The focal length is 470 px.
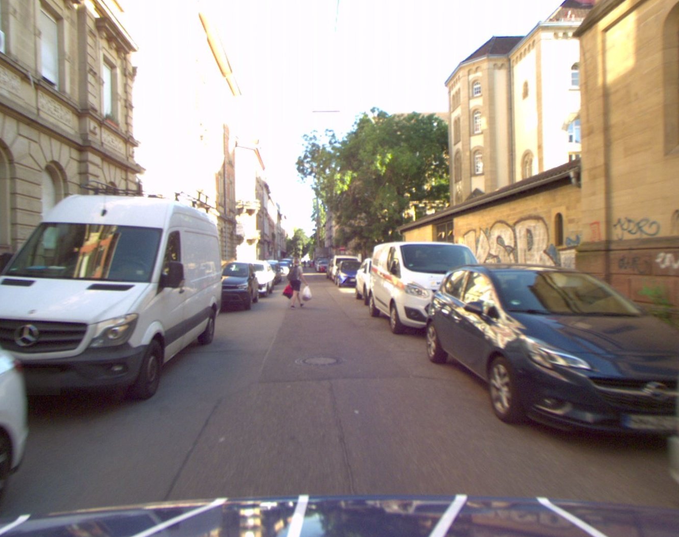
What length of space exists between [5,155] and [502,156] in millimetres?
29040

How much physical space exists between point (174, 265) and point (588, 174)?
353 inches

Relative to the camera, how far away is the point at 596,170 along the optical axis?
10.3m

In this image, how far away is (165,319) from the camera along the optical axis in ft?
19.1

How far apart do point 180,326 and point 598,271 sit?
8.46 meters

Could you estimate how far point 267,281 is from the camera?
787 inches

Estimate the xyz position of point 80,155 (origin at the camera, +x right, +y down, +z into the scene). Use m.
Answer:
(-6.69, -2.89, 11.39)

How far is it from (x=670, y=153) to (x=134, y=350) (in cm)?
914

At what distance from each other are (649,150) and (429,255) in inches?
199

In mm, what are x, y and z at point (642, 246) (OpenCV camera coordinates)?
(5575, -402, 9129)

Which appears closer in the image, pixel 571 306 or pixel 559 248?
pixel 571 306

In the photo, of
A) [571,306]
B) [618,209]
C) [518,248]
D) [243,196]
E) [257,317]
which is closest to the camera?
[571,306]

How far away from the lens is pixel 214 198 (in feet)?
95.9

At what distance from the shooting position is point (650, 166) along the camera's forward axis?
29.3 ft

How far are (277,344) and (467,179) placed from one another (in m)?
26.2

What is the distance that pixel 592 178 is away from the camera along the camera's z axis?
34.3 feet

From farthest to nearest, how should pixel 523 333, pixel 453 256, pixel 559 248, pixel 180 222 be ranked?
1. pixel 559 248
2. pixel 453 256
3. pixel 180 222
4. pixel 523 333

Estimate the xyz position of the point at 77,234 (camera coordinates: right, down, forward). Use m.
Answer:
(-3.36, -0.43, 5.68)

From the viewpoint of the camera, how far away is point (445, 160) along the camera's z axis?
1626 inches

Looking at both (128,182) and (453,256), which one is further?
(128,182)

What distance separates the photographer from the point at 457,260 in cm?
1091

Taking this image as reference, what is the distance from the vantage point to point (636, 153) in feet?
30.4

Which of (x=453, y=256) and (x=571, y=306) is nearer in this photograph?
(x=571, y=306)
